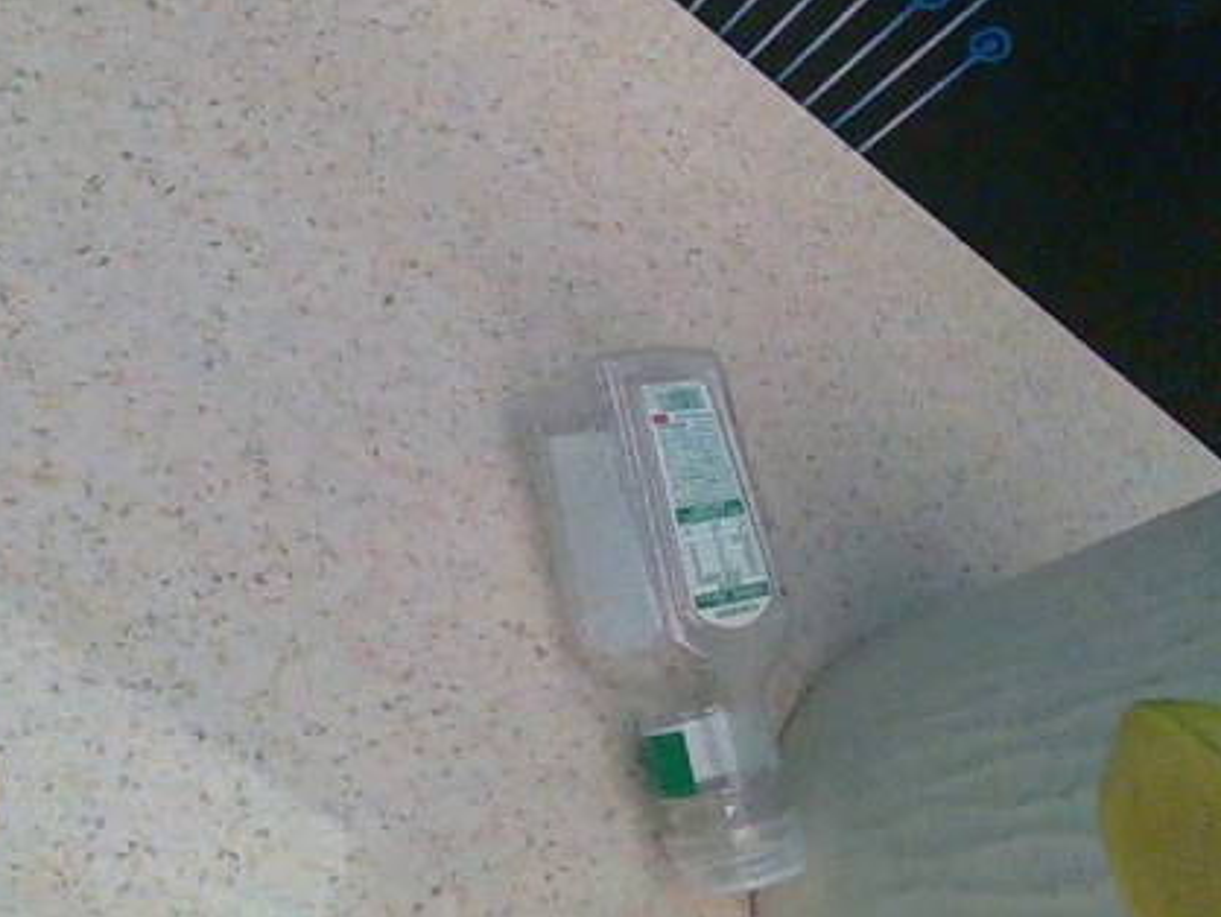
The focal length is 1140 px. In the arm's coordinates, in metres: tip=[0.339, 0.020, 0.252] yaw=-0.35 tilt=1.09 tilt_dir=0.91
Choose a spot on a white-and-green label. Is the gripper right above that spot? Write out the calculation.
White-and-green label: at (702, 509)
Going straight down, the gripper lands at: (51, 910)
Gap right in the picture: about 0.155 m
Gap up in the picture: about 0.114 m
Picture right, in the arm's axes = (cos(yaw), sin(yaw)) = (cos(-0.35), sin(-0.35)) = (0.939, -0.343)
Picture up, in the arm's axes = (-sin(yaw), cos(yaw)) = (0.343, 0.939)
Move = gap right * picture right + gap up * picture up = 0.155 * (0.939, -0.343) + 0.114 * (0.343, 0.939) = (0.185, 0.054) m
New position = tip + move = (0.339, 0.020) + (0.185, 0.054) = (0.524, 0.074) m
Distance to move = sqrt(0.185^2 + 0.054^2) = 0.193 m
Lined up (within 0.02 m)? 0.193 >= 0.02, so no
